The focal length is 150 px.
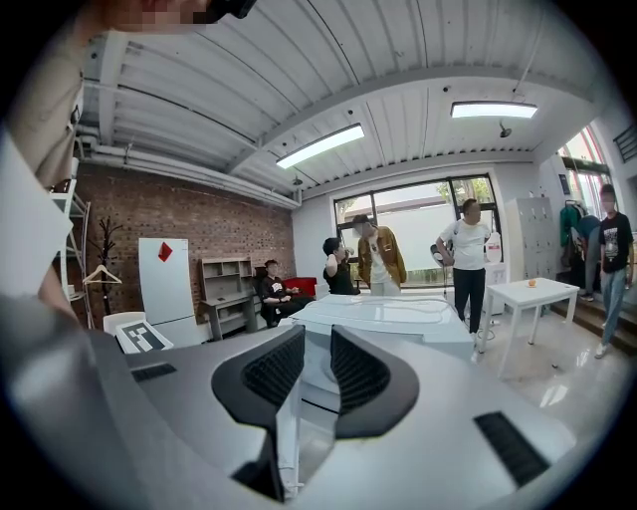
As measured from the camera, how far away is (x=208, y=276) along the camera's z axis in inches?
80.40

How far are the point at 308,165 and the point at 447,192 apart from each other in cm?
298.4

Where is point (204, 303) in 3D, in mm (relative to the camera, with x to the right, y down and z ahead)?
(-1679, 751, 1843)

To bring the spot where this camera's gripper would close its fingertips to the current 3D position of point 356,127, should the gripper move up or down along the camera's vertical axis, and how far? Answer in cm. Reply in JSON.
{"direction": "up", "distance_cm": 141.4}

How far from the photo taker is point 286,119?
1.517 m

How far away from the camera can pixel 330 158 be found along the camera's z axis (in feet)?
8.211

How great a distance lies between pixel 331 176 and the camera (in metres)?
3.173

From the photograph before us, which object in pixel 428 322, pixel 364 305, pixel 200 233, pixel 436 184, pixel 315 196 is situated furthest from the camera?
pixel 315 196

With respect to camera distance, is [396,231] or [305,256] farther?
[305,256]

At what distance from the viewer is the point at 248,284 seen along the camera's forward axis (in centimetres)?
264.6

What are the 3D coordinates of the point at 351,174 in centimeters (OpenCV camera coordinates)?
(74.6, -173.9, 311.1)

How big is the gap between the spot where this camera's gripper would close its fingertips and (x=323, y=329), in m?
0.294

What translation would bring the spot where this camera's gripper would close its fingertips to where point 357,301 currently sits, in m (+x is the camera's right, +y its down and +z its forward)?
(0.153, 0.129, 0.428)

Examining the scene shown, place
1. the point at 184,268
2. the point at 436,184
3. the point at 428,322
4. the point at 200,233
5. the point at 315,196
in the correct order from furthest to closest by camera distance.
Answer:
1. the point at 315,196
2. the point at 436,184
3. the point at 200,233
4. the point at 184,268
5. the point at 428,322

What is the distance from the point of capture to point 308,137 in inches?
75.24

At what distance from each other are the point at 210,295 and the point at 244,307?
25.36 inches

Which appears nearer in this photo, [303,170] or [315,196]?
[303,170]

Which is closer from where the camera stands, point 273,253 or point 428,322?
point 428,322

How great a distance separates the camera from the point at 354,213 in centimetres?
352.8

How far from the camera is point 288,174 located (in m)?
2.920

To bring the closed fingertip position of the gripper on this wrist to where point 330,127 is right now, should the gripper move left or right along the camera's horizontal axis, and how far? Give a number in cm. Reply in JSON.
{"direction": "right", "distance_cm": 17.8}

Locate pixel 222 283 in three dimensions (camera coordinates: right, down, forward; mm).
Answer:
(-1634, 529, 2279)

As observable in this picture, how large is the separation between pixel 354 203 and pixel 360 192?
299 millimetres

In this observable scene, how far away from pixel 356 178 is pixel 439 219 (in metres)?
1.997

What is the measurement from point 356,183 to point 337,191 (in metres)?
0.504

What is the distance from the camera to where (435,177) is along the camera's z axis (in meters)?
2.513

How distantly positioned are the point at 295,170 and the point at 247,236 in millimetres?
1637
